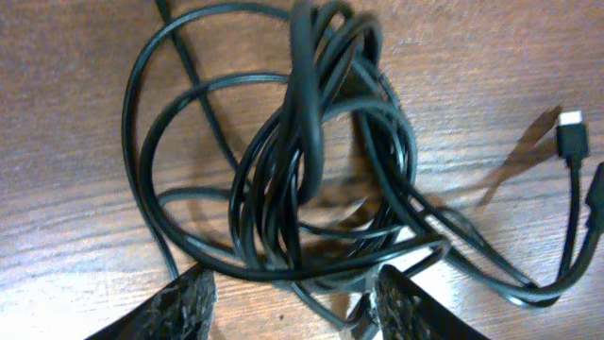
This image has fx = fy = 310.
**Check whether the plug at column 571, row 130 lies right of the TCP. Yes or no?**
Yes

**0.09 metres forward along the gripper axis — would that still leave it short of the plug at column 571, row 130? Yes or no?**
No

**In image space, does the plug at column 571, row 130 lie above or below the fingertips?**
Above

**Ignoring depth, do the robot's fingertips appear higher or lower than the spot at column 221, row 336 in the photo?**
Higher

